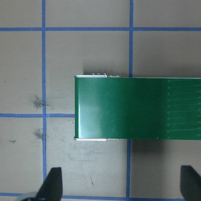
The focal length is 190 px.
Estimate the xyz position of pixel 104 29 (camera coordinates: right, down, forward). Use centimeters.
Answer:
(1.0, -19.4, 52.8)

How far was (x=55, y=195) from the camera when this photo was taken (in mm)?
127

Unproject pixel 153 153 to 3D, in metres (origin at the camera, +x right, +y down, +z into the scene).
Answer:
(0.150, 0.149, 0.542)

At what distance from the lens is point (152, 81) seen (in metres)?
0.46

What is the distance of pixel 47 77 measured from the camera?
54.8 cm

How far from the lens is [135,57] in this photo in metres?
0.53

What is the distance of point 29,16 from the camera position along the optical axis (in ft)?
1.77

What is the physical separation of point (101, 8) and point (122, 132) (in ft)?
1.11

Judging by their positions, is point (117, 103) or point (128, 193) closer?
point (117, 103)

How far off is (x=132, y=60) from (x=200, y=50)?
18.6 cm

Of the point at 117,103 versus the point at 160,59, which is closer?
the point at 117,103

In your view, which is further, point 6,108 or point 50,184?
point 6,108

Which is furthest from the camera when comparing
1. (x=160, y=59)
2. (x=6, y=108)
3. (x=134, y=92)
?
(x=6, y=108)

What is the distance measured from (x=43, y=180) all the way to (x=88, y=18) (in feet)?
1.57

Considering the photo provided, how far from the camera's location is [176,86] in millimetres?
457

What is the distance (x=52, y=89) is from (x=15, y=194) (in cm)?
33.1

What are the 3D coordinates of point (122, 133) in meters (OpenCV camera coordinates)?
(0.053, 0.079, 0.471)

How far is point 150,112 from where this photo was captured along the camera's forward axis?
1.522 feet

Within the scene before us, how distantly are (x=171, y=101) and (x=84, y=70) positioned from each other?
0.24 meters

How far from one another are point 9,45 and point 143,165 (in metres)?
0.51

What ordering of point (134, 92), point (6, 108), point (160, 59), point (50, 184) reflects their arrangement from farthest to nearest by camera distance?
point (6, 108) > point (160, 59) > point (134, 92) > point (50, 184)

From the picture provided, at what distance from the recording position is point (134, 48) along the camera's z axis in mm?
527

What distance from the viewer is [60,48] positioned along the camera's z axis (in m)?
0.54
